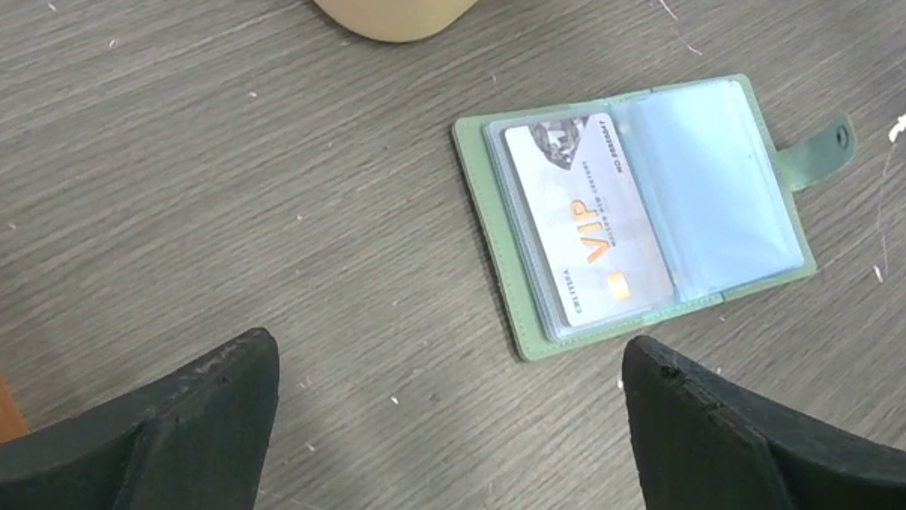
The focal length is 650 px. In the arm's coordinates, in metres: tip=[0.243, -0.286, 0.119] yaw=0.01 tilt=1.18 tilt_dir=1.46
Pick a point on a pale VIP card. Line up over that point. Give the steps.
Pale VIP card: at (582, 224)
Where the gripper would land: (377, 396)
Error right in the picture ≈ 0.080 m
Error up in the picture ≈ 0.070 m
Picture right, in the arm's axes = (cos(yaw), sin(yaw)) = (cos(0.01), sin(0.01)) = (1.000, 0.010)
Picture up, in the arm's axes = (-sin(yaw), cos(yaw)) = (-0.010, 1.000)
Move = error right · picture right + error up · picture up = 0.080 · (1.000, 0.010) + 0.070 · (-0.010, 1.000) = (0.079, 0.071) m
Goal = tip + move = (0.243, -0.286) + (0.079, 0.071) = (0.322, -0.215) m
Distance to move = √(0.079² + 0.071²) = 0.106 m
Lined up to begin with (within 0.02 m)? 0.106 ≥ 0.02, so no
